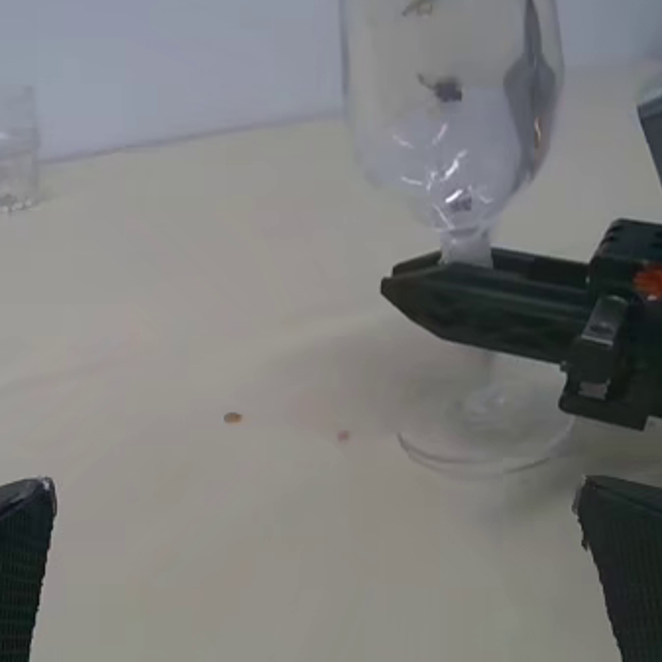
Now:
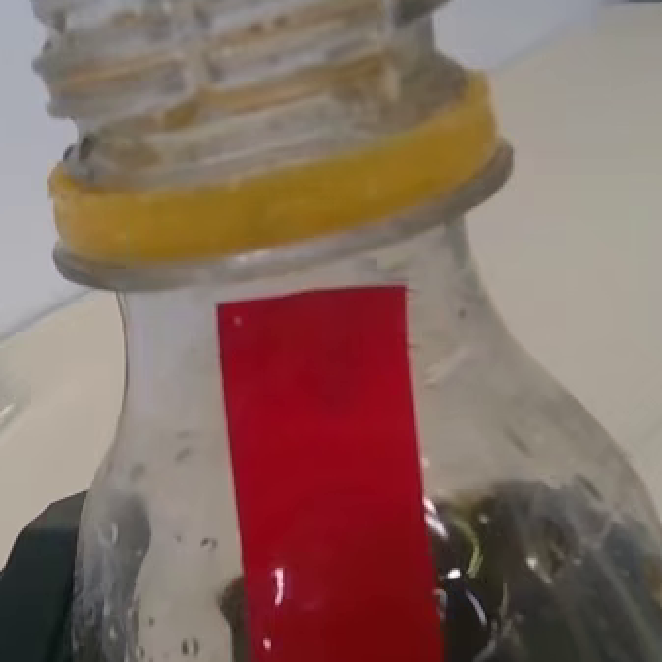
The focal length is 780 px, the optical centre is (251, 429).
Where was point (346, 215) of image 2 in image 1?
out of view
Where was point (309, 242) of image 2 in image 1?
out of view
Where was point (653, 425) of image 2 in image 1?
hidden
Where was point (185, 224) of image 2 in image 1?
out of view
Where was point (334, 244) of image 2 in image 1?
out of view
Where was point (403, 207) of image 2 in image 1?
out of view
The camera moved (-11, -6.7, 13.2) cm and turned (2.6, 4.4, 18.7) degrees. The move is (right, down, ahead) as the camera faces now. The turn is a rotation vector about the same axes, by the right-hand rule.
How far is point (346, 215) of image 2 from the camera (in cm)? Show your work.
In image 1: out of view, so can't triangulate
Depth by eye ≈ 5.8 cm
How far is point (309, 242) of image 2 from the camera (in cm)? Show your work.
In image 1: out of view, so can't triangulate
Depth by eye ≈ 5.9 cm
